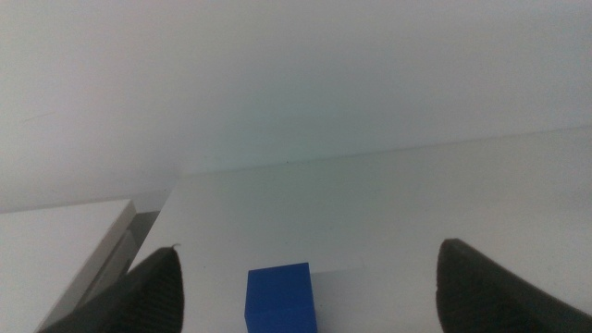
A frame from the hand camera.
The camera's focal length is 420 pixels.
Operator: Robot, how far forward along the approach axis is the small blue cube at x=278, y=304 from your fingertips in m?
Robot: 0.147 meters
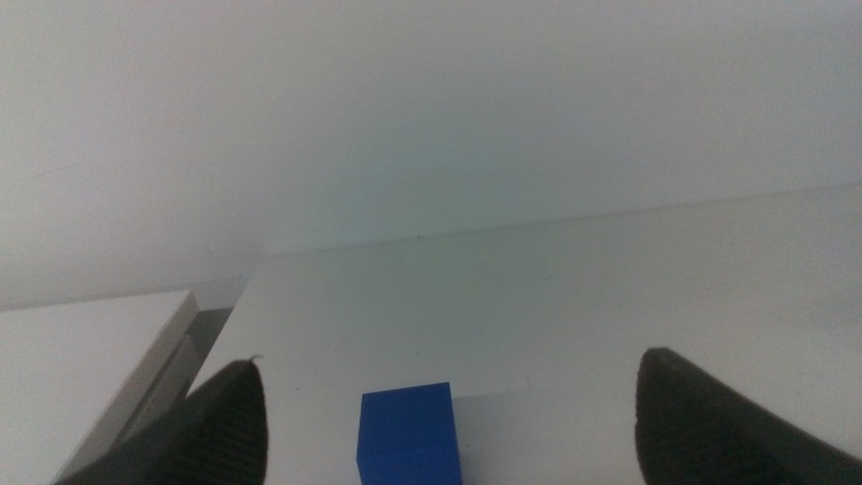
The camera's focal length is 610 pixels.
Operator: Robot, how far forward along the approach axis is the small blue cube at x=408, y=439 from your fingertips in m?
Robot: 0.150 meters
